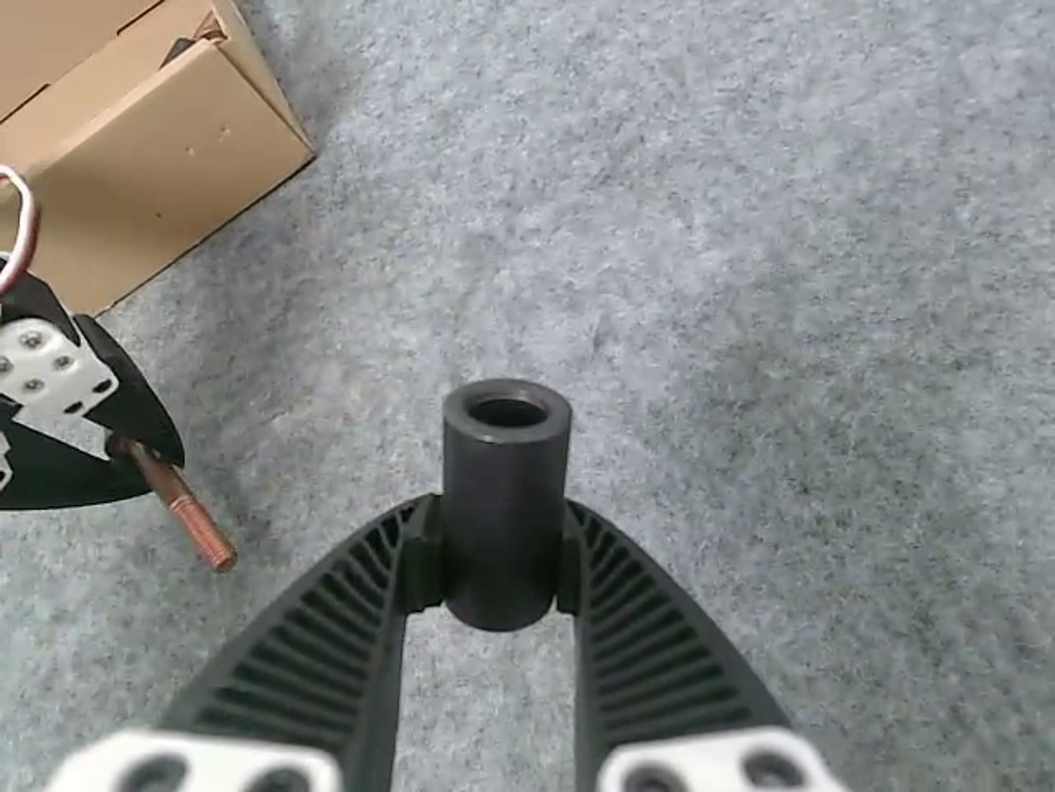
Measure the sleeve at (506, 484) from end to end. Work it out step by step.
Physical size: about 4.2 cm
Edges: (506, 378), (506, 631)
Size in the image = 631 - 378 = 253 px
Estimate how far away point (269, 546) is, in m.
0.267
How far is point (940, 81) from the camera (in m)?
0.253
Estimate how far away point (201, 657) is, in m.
0.258
